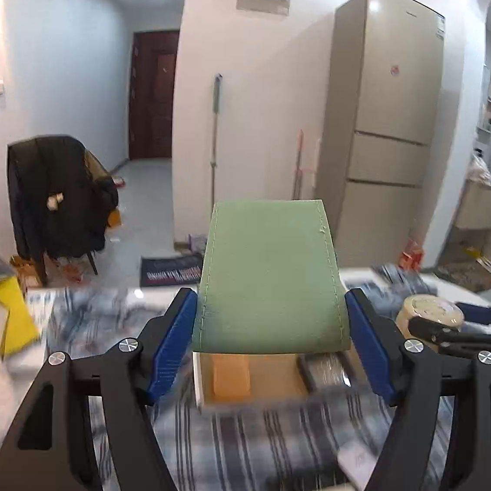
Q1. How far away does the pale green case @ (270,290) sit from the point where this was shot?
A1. 12.4 centimeters.

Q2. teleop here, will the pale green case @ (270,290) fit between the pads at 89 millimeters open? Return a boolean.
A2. True

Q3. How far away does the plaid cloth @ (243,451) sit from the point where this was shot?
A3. 20.7 centimeters.

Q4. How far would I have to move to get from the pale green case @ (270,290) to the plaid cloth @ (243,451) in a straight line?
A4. 23.1 centimeters.

